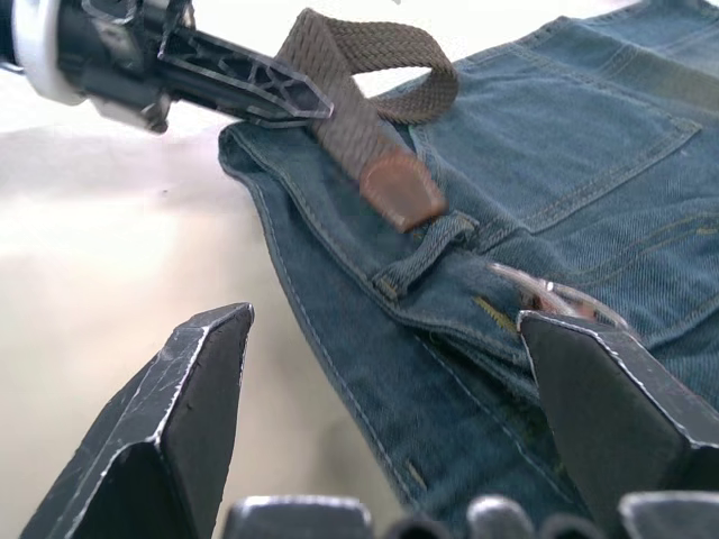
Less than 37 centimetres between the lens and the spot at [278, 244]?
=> Yes
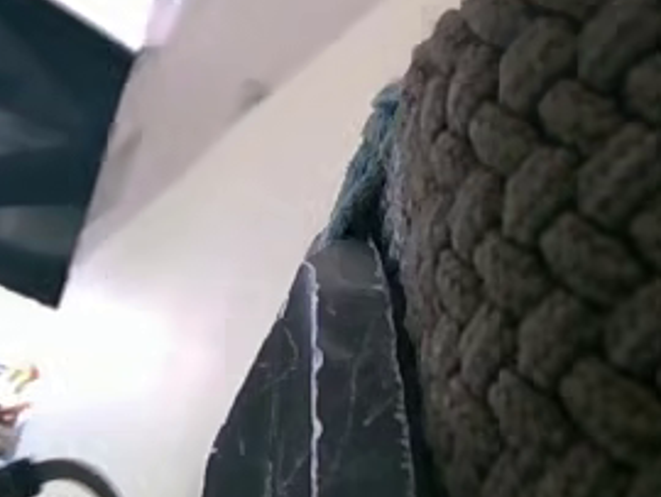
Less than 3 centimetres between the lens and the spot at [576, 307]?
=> No
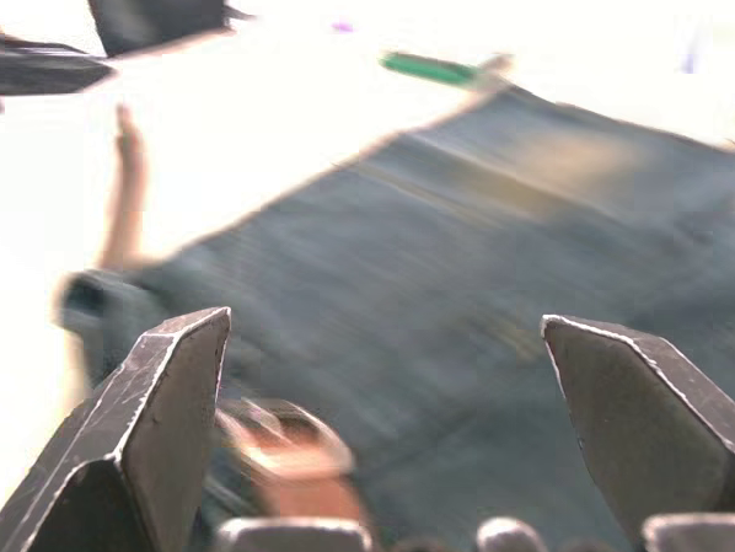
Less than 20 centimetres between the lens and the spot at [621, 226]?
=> No
